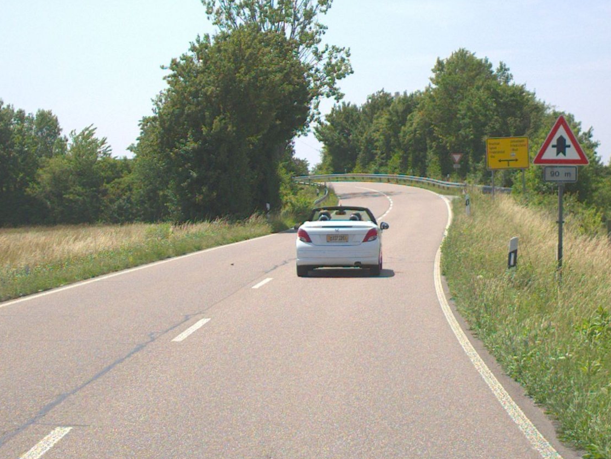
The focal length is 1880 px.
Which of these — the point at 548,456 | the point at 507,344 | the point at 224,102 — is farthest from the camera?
the point at 224,102

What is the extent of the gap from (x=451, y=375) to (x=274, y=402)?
9.36 ft

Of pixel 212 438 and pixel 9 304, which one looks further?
pixel 9 304

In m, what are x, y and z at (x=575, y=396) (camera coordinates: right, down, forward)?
(2.01, 1.23, 13.97)

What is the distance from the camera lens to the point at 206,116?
3004 inches

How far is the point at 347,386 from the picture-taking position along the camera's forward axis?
16.2 m

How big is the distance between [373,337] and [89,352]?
3.82m

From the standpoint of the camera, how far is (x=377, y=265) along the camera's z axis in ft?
120

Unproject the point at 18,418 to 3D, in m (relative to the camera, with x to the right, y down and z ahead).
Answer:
(-2.09, 1.36, 13.61)

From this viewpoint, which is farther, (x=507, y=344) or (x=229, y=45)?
(x=229, y=45)

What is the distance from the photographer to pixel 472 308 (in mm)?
26586

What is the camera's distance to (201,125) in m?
77.0

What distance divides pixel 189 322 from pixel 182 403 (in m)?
9.25

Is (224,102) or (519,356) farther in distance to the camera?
(224,102)

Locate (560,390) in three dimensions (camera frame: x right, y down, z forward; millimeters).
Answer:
(1999, 1249, 14686)

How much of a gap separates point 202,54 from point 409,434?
6645 cm

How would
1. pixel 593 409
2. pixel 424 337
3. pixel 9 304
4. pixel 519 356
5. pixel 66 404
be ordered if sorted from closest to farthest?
1. pixel 593 409
2. pixel 66 404
3. pixel 519 356
4. pixel 424 337
5. pixel 9 304

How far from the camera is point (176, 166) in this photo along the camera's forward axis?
3084 inches

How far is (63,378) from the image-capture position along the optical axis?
16656mm

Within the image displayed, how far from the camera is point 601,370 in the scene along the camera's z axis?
14.5 m

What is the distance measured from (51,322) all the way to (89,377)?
24.4ft

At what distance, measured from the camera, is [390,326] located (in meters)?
23.2

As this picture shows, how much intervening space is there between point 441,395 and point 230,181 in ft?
197
